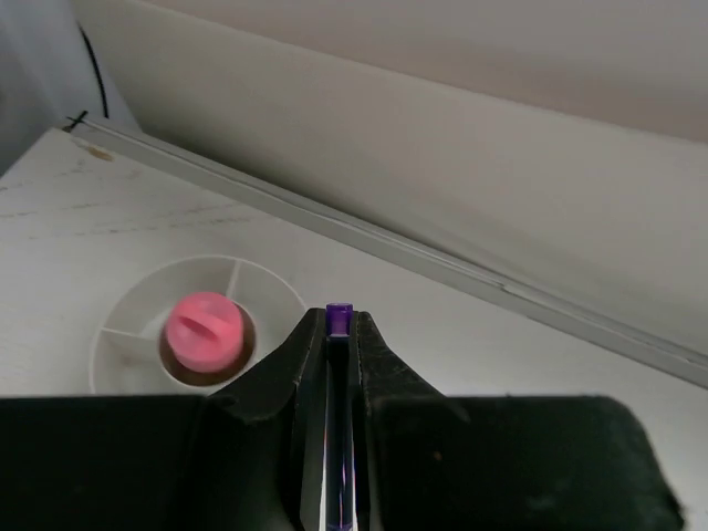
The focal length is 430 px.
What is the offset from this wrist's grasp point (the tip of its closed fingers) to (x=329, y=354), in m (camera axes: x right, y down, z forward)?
(-0.002, 0.007, -0.030)

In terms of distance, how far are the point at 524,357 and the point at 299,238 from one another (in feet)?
0.898

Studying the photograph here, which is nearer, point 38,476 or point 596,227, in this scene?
point 38,476

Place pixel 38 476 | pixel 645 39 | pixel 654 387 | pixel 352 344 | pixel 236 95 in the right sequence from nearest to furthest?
pixel 38 476 < pixel 352 344 < pixel 645 39 < pixel 236 95 < pixel 654 387

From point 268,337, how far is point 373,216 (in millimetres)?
223

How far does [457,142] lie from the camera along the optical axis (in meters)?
0.364

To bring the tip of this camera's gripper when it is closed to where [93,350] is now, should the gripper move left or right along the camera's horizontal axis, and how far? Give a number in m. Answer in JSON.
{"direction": "left", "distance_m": 0.165}

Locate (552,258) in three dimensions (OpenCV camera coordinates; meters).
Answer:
(0.206, -0.014, 0.456)

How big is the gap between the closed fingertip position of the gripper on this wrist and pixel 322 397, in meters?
0.049

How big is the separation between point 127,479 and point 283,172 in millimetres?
495

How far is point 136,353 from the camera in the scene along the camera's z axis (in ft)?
0.981

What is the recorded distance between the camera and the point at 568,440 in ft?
0.104

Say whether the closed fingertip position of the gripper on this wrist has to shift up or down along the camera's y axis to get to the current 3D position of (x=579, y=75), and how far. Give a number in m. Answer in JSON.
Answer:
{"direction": "up", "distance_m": 0.150}

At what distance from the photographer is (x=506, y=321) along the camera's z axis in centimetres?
47.8

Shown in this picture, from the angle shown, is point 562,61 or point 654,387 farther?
point 654,387

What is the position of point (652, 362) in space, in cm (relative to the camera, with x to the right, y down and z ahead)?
(34.6, 10.6, 50.2)

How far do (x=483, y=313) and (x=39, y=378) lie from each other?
0.420 metres

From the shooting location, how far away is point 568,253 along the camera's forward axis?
441mm

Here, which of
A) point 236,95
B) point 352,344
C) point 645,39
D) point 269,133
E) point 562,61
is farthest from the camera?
point 269,133

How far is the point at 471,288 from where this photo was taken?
496mm

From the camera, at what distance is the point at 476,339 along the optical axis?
1.507ft

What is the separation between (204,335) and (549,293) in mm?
420

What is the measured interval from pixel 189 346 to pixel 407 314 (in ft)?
0.845

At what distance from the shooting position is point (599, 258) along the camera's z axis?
0.430 m

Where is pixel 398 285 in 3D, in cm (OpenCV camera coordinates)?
(4.5, 1.5, 46.6)

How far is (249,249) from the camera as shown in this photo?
0.443 metres
